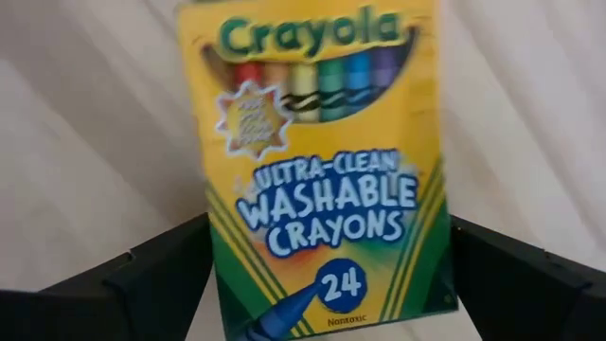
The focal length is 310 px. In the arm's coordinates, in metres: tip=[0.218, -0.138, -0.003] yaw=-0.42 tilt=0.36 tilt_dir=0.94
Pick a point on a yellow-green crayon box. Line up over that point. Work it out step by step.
Yellow-green crayon box: at (322, 162)
Going straight down, the gripper lands at: (329, 224)
Error right in the picture: about -0.007 m
Error up in the picture: about 0.021 m
Picture right, in the arm's axes = (cos(yaw), sin(yaw)) = (cos(-0.42), sin(-0.42)) = (0.913, -0.408)
Picture up, in the arm's axes = (-sin(yaw), cos(yaw)) = (0.408, 0.913)
Move = error right * picture right + error up * picture up = -0.007 * (0.913, -0.408) + 0.021 * (0.408, 0.913) = (0.002, 0.022) m
New position = tip + move = (0.218, -0.138) + (0.002, 0.022) = (0.220, -0.116) m
Distance to move = sqrt(0.002^2 + 0.022^2) = 0.022 m
Lined up already (within 0.02 m)? 0.022 >= 0.02, so no
